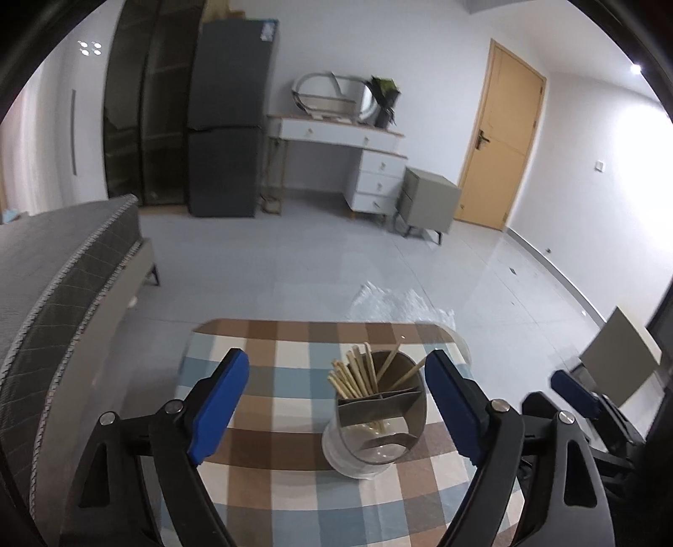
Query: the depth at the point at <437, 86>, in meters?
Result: 1.640
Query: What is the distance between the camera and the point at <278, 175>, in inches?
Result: 77.7
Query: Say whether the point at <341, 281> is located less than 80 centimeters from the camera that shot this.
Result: No
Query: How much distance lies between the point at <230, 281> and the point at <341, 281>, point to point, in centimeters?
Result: 54.4
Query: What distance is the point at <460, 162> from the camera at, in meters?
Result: 2.137
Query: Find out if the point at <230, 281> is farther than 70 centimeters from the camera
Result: Yes
